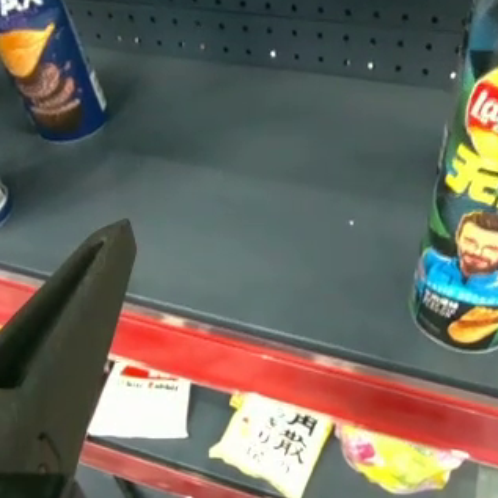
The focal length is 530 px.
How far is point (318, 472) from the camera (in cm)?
66.5
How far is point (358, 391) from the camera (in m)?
0.304
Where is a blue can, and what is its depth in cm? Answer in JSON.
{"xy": [35, 38], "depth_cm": 38.6}
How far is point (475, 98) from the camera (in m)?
0.192
